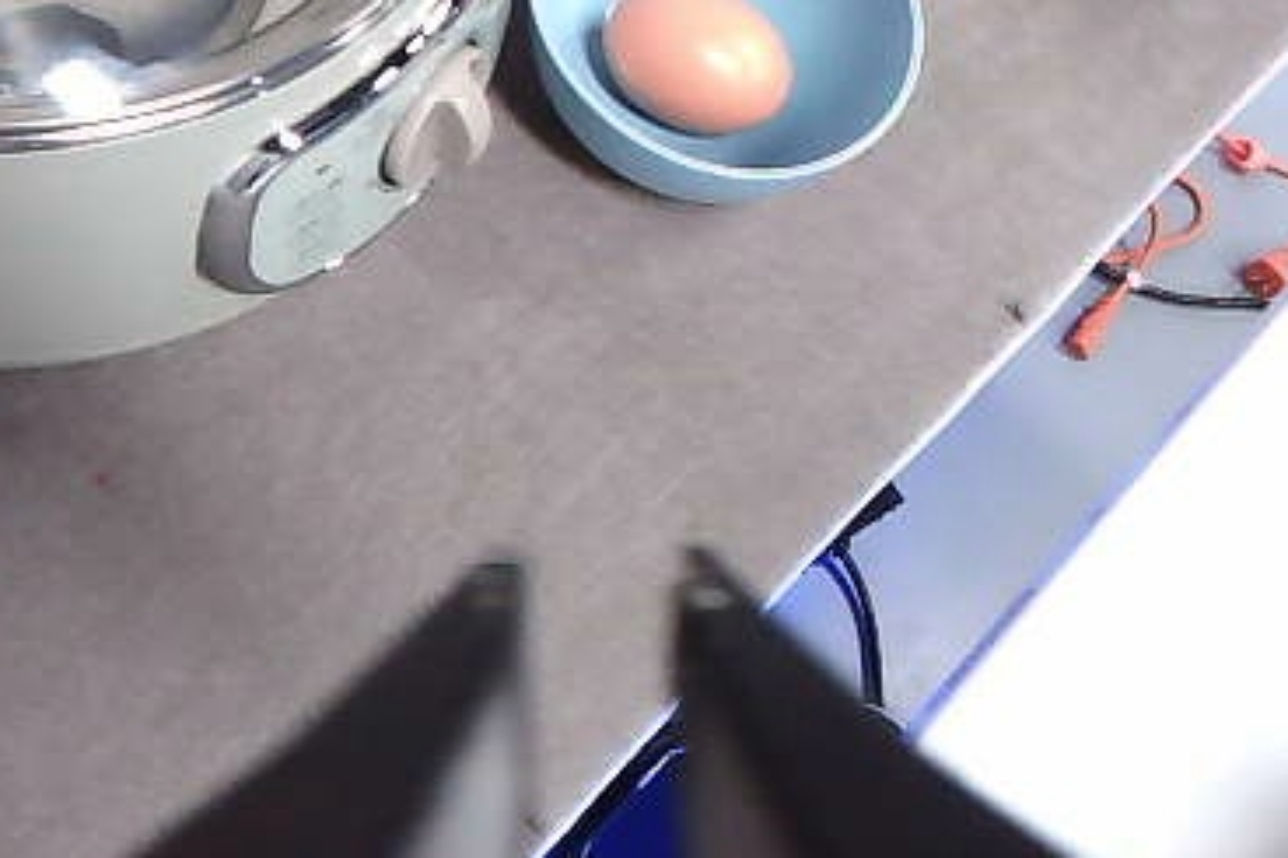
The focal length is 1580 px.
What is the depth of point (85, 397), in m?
0.421
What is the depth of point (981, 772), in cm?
52.2
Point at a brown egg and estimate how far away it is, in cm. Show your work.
Position in the image: (694, 50)
Endpoints: (606, 20), (788, 93)
Span in pixels = sqrt((788 - 606)^2 + (93 - 20)^2) = 196 px
Physical span ≈ 5.8 cm
Depth = focal length * physical span / span in pixels = 1580 * 5.8 / 196 = 46.8 cm
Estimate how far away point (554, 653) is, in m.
0.422
